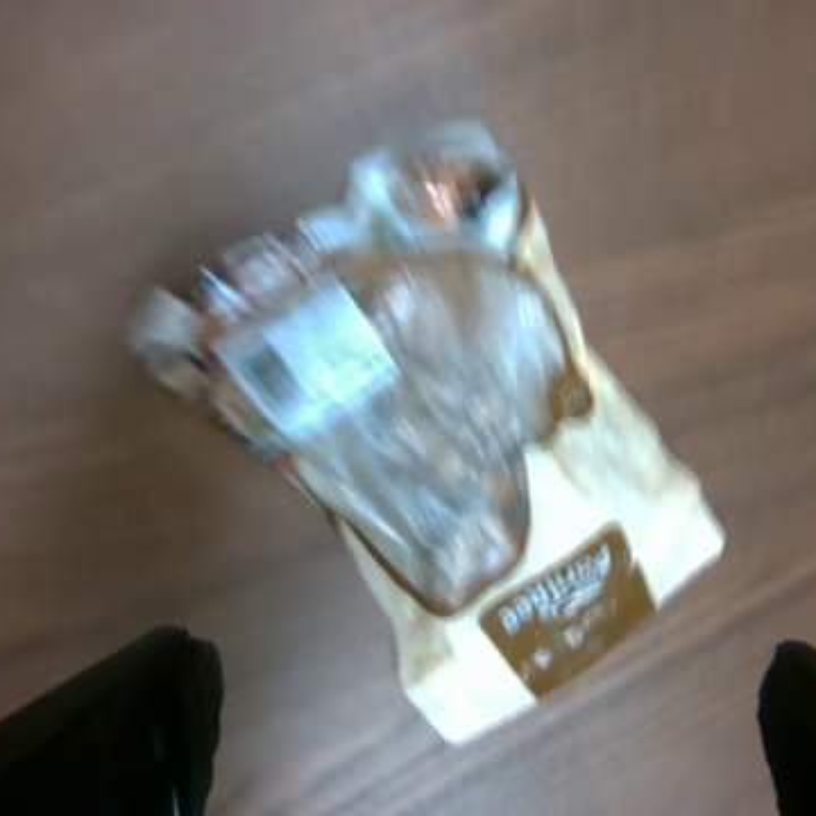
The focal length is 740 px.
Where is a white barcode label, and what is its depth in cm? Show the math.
Position in the image: (311, 363)
Endpoints: (249, 396), (371, 326)
Apparent size = √((371 − 249)² + (396 − 326)²) = 141 px
Actual size ≈ 4.9 cm
Distance = focal length × actual size / apparent size = 740 × 4.9 / 141 = 25.7 cm
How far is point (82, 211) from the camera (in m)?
0.258
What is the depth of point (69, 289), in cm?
26.1
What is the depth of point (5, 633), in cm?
27.6
